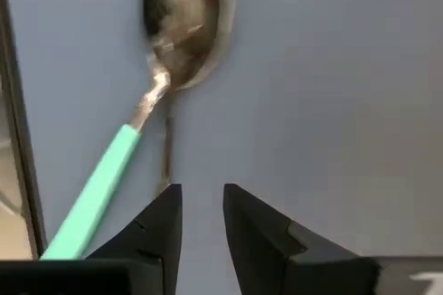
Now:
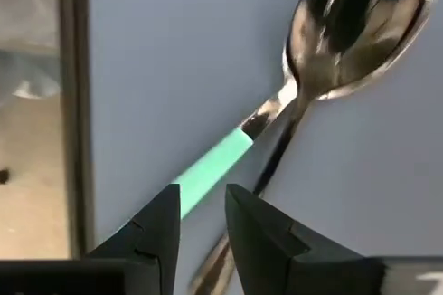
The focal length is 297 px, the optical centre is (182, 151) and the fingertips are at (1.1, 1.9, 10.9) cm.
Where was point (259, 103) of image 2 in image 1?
[138, 97]
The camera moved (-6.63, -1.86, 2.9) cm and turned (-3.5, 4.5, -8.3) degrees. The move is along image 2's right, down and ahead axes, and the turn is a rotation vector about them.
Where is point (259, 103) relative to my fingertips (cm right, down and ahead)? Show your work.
In image 1: (138, 97)
Lens distortion: small
Corrected for the turn = (138, 97) rotated by (3.5, -4.5, 8.3) degrees = (123, 69)
Shift in x = 123 - 259 = -136 px
Pixels from centre = 123 - 182 = -59 px
Depth = (focal length * move right - pixels from centre * move ahead) / shift = (297 * (-6.63) - (-59) * 2.9) / (-136) = (-1969.11 - (-171.1)) / (-136) = -1798.01 / (-136) = 13.2 cm
Right of the camera = (x - centre x) * depth / focal length = (259 - 182) * 13.2 / 297 = 3.4 cm
Down from the camera = (y - centre y) * depth / focal length = (103 - 151) * 13.2 / 297 = -2.1 cm
Offset = (right, down, depth) - fingertips = (3.4, -2.1, 13.2) - (1.1, 1.9, 10.9) = (2.3, -4.0, 2.3) cm
Between the fingers? no
